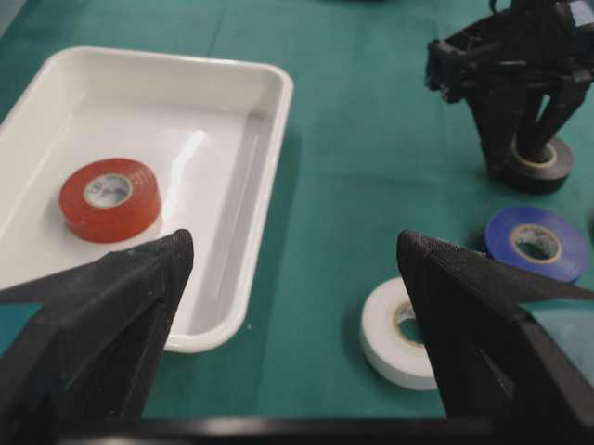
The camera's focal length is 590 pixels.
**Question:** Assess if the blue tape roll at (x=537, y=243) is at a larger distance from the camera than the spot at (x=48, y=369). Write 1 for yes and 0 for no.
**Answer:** 1

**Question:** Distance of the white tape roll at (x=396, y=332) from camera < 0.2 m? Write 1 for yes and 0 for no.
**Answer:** 0

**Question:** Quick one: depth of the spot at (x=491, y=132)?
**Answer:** Roughly 44.8 cm

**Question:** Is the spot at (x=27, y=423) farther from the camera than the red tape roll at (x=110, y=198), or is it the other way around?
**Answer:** The red tape roll at (x=110, y=198)

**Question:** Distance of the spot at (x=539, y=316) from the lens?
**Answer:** Roughly 9.5 cm

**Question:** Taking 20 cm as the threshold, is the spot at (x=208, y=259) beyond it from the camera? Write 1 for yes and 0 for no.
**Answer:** 1

